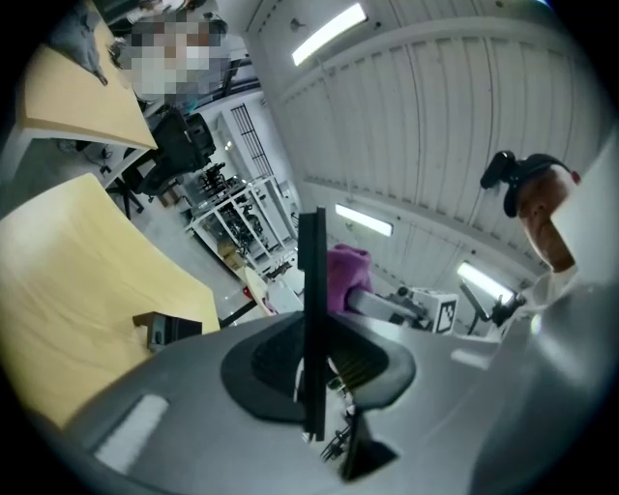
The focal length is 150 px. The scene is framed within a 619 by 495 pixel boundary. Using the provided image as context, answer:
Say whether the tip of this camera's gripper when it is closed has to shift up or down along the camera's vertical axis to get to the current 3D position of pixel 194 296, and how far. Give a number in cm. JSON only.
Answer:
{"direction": "down", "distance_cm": 13.1}

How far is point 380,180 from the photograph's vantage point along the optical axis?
1870 mm

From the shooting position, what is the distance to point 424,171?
129.0 cm

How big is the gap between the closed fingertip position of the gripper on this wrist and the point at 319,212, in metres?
0.079

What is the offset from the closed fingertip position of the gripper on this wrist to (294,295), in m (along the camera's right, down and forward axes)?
(-0.171, 0.464, 1.279)

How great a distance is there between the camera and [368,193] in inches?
82.88

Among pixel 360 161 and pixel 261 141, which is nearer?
pixel 360 161

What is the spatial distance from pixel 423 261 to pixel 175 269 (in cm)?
276.9

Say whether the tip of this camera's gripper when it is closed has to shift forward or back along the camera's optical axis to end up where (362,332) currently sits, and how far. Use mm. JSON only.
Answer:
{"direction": "back", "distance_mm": 40}

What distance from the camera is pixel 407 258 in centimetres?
226.4

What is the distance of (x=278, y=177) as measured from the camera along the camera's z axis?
788.4cm

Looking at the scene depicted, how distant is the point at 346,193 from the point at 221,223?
2.579m

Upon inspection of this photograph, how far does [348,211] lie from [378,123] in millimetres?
1336

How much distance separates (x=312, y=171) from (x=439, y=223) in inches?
104.66

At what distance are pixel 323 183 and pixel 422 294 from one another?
3.041 m

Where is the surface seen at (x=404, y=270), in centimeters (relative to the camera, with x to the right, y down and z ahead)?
(177.4, 51.4, 246.6)

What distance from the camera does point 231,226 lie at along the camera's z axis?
2531 mm

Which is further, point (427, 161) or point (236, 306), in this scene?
point (236, 306)

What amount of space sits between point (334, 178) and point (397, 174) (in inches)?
52.36

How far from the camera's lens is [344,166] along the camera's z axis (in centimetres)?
228.3

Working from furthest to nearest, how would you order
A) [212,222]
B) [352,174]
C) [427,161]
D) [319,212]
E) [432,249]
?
[212,222]
[352,174]
[432,249]
[427,161]
[319,212]

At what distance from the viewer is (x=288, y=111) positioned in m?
2.369

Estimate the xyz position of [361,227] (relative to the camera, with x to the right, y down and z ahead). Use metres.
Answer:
(1.033, -0.320, 2.902)

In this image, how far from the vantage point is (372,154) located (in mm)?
1710

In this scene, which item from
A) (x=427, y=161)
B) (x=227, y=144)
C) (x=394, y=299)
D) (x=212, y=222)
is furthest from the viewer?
(x=227, y=144)

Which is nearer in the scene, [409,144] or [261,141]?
[409,144]

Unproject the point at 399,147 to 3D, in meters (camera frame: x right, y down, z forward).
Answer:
(1.022, -1.104, 1.349)
